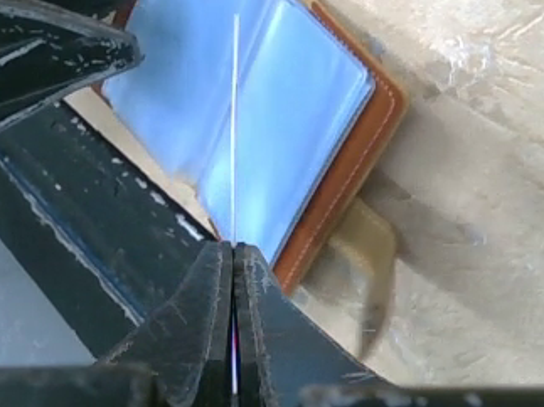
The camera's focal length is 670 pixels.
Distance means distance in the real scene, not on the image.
Say how far the spot at (492,145) is from the spot at (502,47). A rough figure will do. Say it as you would aloud.
Answer:
three centimetres
Where along the depth axis is the spot at (384,167), counting from the camera? A rough figure will do. Say it as you would aloud.
Answer:
twenty-three centimetres
How far does the spot at (497,216) lie from the point of view of this shot? A rough figure will do. Say it as you would aloud.
Answer:
twenty-one centimetres
Please tell me the depth of the spot at (492,145) as seen from the camera. A rough figure will do. Say it as you would aloud.
Answer:
twenty centimetres
Is the spot at (59,352) nearer to the camera than the spot at (519,209), or the other way round?
Answer:
the spot at (519,209)
Give me the direct distance from the spot at (497,216) to the spot at (543,162). A rough figure will do. Say it as you would aloud.
Answer:
two centimetres
